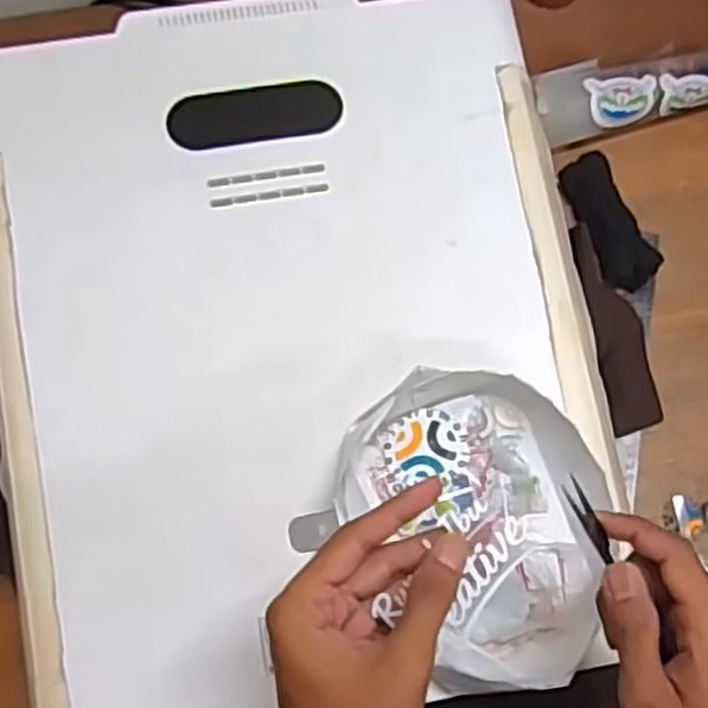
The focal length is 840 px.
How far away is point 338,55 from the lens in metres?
0.654

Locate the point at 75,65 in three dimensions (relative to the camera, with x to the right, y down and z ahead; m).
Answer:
(-0.192, -0.196, 0.661)

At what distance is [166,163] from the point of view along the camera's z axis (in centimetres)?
63.5

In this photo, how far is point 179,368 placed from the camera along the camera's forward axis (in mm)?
591

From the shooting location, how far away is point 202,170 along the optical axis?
2.081 feet

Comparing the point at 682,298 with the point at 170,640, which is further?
the point at 682,298

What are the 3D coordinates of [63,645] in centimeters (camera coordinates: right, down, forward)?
(-18.2, 18.5, 53.1)

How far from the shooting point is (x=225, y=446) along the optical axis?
0.580 metres

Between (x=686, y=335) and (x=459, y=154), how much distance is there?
288 mm

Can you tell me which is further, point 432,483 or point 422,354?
point 422,354

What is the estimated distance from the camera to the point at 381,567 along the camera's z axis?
1.279 feet

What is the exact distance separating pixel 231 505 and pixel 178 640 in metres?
0.095

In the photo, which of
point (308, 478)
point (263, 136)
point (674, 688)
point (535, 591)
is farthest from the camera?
point (263, 136)

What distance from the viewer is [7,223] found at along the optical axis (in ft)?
2.047

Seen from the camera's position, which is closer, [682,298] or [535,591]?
[535,591]

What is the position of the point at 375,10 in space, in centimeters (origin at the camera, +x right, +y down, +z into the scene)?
(1.9, -24.5, 66.7)

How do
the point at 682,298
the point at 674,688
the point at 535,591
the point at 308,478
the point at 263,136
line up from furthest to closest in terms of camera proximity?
the point at 682,298 → the point at 263,136 → the point at 308,478 → the point at 535,591 → the point at 674,688

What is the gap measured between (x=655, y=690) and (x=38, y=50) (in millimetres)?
596

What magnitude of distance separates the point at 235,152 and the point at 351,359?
0.565 ft

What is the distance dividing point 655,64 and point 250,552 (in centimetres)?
58.2

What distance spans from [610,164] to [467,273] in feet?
0.934

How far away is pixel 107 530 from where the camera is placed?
559 millimetres

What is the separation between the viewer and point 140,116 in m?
0.647
